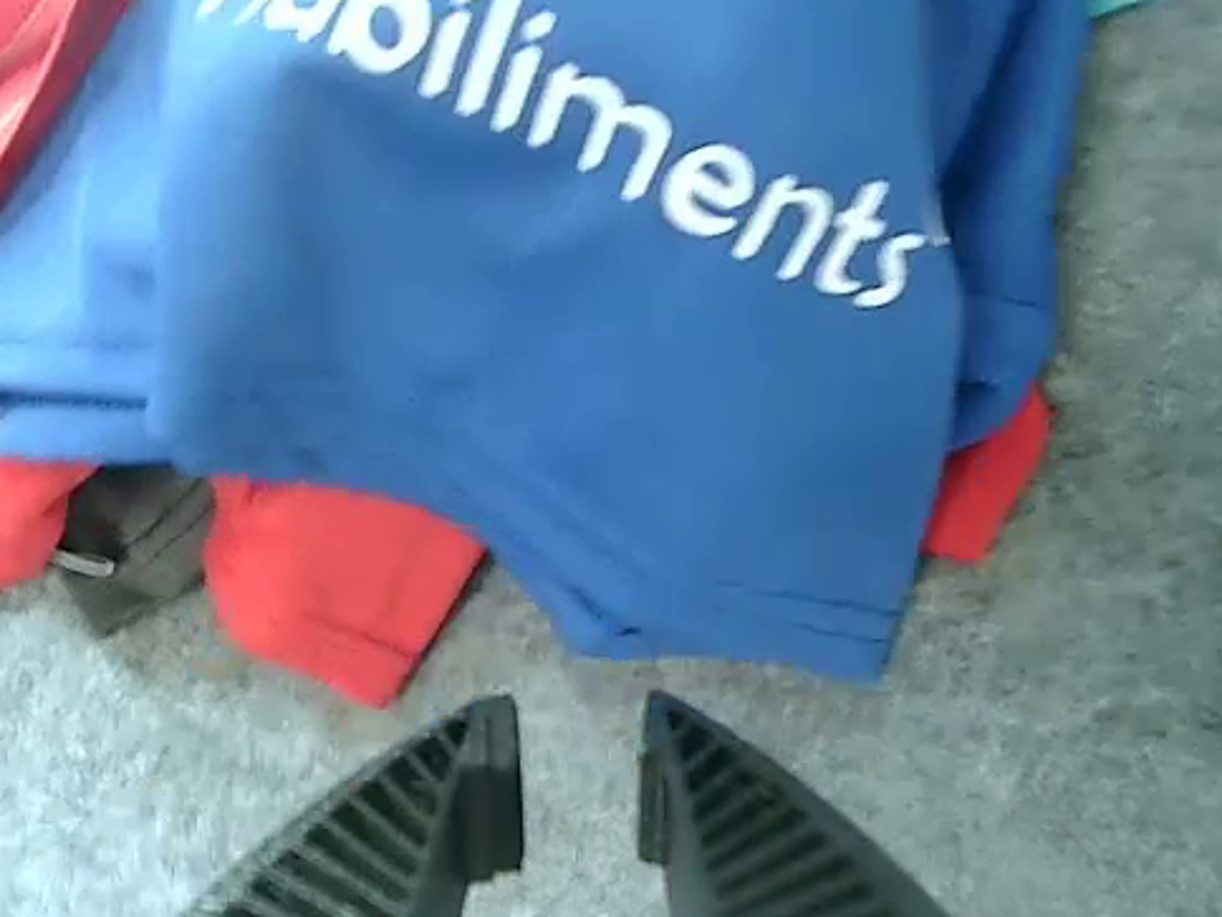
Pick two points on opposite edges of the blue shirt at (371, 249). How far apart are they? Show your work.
Physical size ≈ 21.5 cm
Opposite edges: (1, 214), (1056, 314)
Size in the image = √((1056 - 1)² + (314 - 214)²) = 1060 px
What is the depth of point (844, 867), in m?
0.10
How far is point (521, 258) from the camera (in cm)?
19.2
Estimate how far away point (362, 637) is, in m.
0.27
